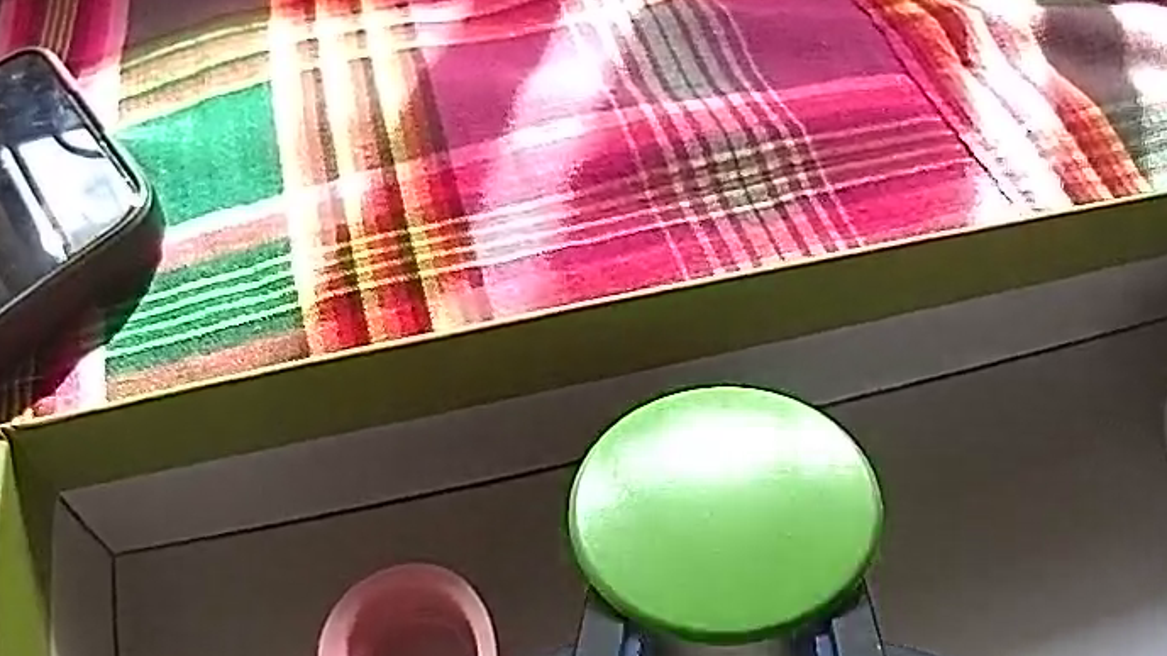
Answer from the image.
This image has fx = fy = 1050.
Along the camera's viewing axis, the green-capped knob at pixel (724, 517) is 10.9 centimetres out.
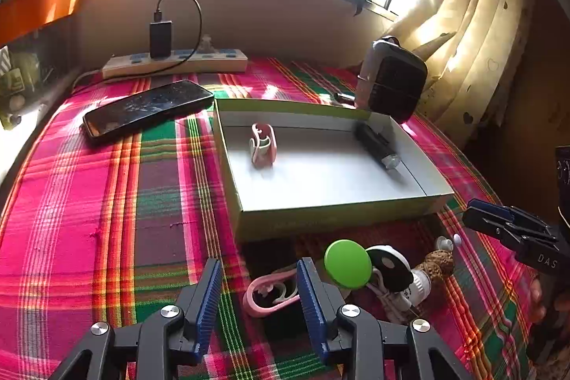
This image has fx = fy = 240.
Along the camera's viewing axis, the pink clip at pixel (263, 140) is 22.7 centimetres out.
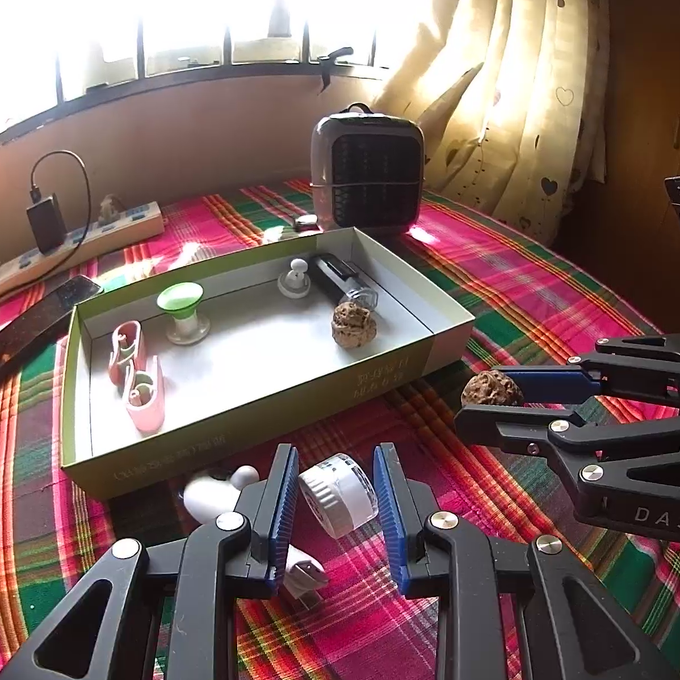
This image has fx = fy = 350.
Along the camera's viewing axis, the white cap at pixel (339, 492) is 10.6 centimetres out.
